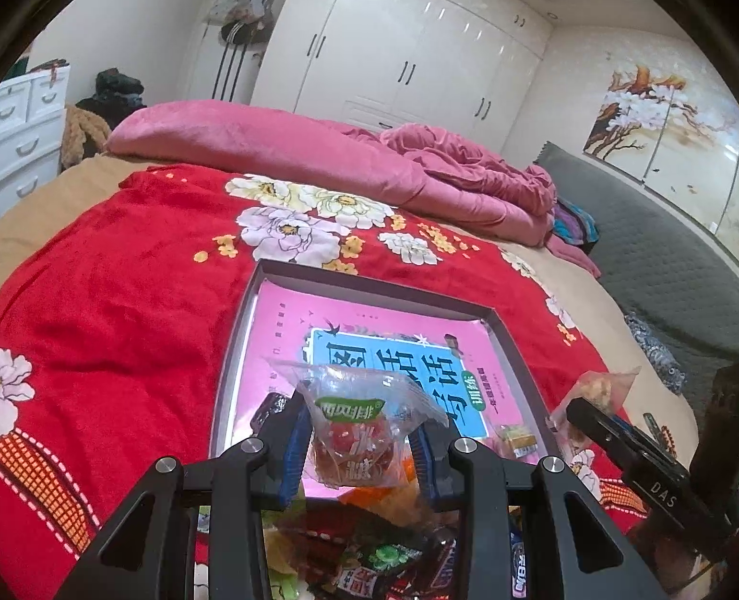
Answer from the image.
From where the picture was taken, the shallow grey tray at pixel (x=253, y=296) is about 269 mm away.
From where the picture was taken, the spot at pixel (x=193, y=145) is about 473 mm away.
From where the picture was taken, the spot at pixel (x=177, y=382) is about 183 mm away.
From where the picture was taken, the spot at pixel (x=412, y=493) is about 123 mm away.
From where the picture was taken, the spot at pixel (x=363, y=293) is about 332 mm away.
